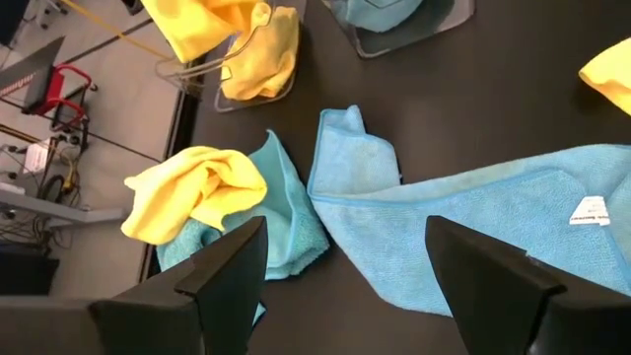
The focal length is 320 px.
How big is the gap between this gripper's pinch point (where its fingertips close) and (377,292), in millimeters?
199

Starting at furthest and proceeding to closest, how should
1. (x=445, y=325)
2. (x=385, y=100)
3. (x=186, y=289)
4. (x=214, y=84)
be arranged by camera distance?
(x=214, y=84), (x=385, y=100), (x=445, y=325), (x=186, y=289)

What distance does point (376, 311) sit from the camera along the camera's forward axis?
0.951 ft

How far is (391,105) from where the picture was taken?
1.212 ft

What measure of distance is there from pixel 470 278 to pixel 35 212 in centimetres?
234.8

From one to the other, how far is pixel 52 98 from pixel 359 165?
2981 mm

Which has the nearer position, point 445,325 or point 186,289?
point 186,289

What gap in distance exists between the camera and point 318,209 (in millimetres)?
321

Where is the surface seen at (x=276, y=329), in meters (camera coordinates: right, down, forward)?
(-0.042, 0.151, 0.323)

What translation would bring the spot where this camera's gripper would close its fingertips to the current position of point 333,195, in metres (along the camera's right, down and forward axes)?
(0.005, -0.004, 0.208)

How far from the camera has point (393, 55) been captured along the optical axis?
0.396 meters

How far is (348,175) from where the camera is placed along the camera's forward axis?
33.6cm

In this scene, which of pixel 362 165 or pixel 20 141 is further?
pixel 20 141

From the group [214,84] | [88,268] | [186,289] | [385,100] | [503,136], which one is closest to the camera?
[186,289]

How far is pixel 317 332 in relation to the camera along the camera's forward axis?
0.997 feet

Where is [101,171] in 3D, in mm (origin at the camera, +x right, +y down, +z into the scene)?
(-1469, -66, 2145)

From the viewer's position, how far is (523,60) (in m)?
0.322

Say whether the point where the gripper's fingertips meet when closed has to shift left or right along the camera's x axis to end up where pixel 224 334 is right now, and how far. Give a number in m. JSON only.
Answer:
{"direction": "left", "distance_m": 0.032}

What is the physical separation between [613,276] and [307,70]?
390 millimetres

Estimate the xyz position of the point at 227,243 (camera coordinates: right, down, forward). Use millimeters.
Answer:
(-24, 16, 83)

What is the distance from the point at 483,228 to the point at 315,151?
7.71 inches

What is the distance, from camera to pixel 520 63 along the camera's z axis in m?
0.322

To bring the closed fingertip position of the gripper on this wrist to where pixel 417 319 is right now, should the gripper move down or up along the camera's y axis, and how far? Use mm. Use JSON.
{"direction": "down", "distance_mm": 100}

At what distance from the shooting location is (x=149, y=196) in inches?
13.98

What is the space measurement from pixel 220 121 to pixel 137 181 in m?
0.151

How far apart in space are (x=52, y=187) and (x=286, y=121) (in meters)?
2.486

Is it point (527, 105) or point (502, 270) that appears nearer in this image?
point (502, 270)
